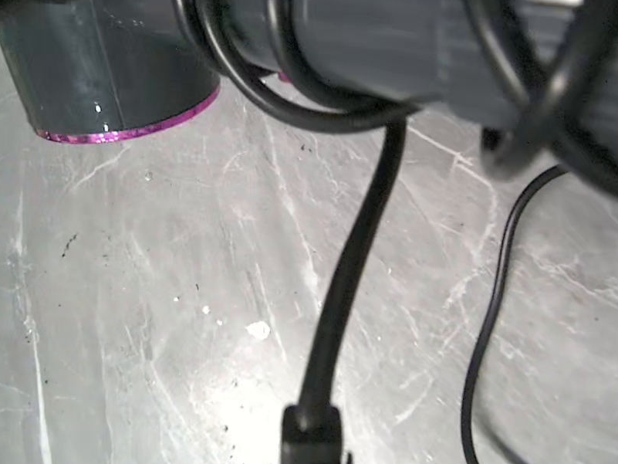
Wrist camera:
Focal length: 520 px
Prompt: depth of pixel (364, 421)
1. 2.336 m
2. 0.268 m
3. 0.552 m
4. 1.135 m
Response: 2. 0.268 m

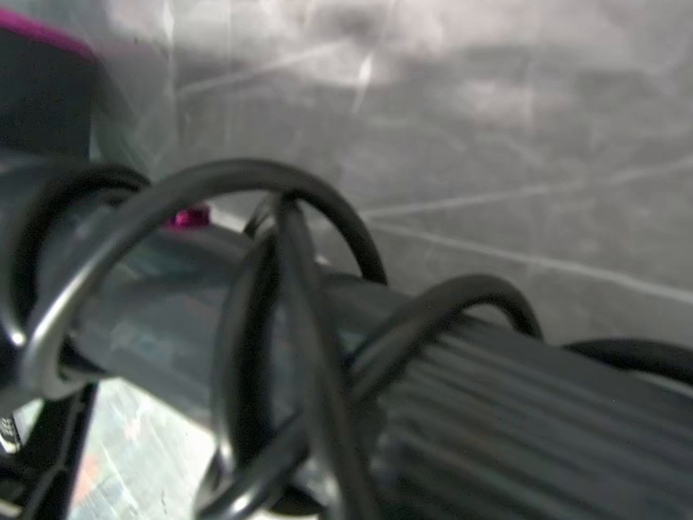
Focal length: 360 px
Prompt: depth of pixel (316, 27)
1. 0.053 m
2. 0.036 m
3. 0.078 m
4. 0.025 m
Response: 3. 0.078 m

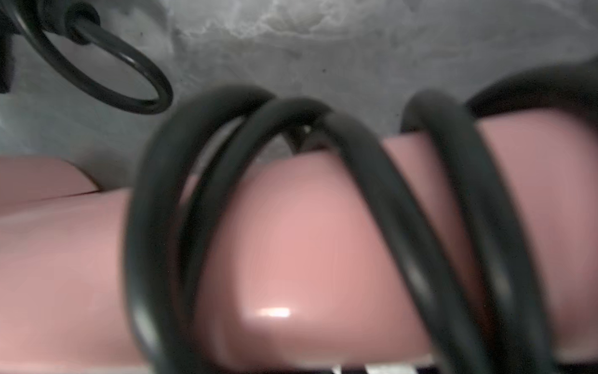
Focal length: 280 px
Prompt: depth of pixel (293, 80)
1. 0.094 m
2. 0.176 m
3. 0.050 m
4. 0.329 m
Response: 1. 0.094 m

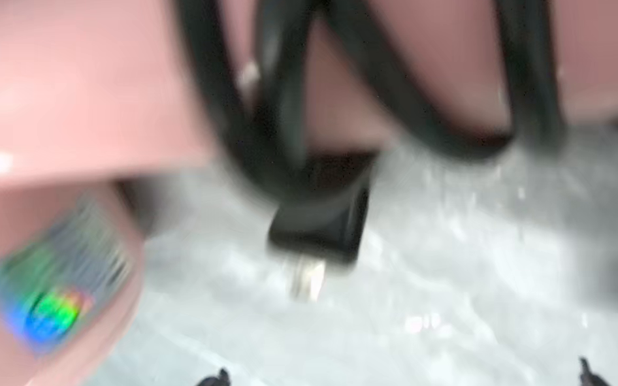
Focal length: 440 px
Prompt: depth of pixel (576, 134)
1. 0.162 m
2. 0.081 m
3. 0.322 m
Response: 2. 0.081 m

